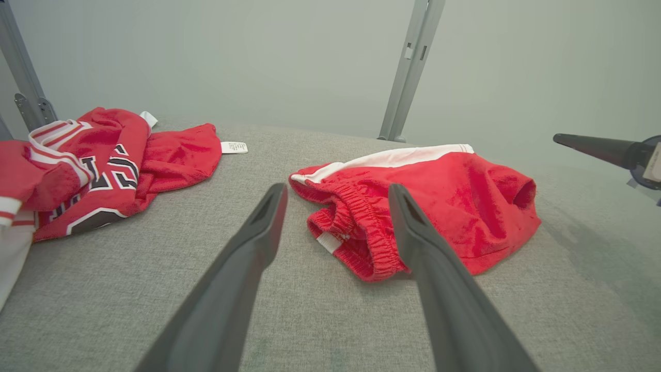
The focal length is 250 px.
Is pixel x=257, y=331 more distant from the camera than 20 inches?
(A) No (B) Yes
(A) No

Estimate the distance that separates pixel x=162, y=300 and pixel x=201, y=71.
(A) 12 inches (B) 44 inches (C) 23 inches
(C) 23 inches

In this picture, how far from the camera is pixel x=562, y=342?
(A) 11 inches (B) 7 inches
(B) 7 inches

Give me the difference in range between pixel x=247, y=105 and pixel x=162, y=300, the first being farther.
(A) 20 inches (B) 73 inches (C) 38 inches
(A) 20 inches

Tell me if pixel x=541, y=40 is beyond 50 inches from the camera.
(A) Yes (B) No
(B) No

